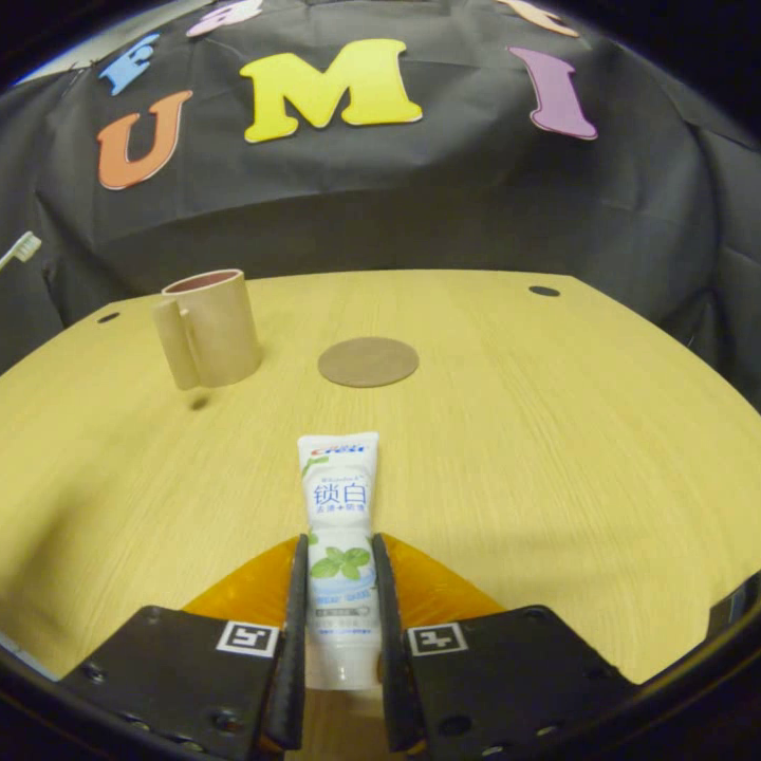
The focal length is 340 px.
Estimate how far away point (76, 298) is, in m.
0.76
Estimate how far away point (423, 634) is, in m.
0.06
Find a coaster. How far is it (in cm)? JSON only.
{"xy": [368, 362], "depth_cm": 31.4}
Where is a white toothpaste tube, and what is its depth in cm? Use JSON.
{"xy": [337, 497], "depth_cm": 14.7}
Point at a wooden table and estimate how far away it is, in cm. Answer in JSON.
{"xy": [568, 444], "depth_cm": 19.5}
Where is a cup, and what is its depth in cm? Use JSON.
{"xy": [208, 328], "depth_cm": 26.8}
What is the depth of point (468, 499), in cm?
17.1
